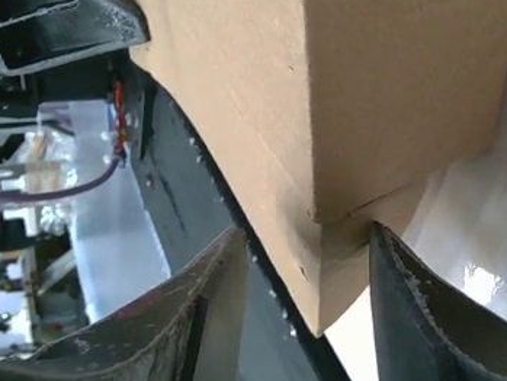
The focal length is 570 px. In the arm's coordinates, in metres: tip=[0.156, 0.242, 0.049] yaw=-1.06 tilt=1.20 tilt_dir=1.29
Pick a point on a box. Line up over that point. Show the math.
Box: pixel (337, 274)
Going straight down, the gripper lands at: (308, 239)
Offset right in the image ≈ 0.004 m
Offset up in the image ≈ -0.009 m
Image right, in the arm's axes = (cos(yaw), sin(yaw)) = (cos(-1.06), sin(-1.06)) = (0.489, -0.872)
Image up, in the arm's axes = (-sin(yaw), cos(yaw)) = (0.872, 0.489)
Move = offset right · image right + offset up · image up = 0.004 · (0.489, -0.872) + (-0.009) · (0.872, 0.489) = (-0.006, -0.008) m
New position = tip + move = (0.156, 0.242) + (-0.006, -0.008) = (0.150, 0.234) m
Length of the move = √((-0.006)² + (-0.008)²) = 0.010 m
Lined up before the move (within 0.02 m)? 0.010 < 0.02, so yes
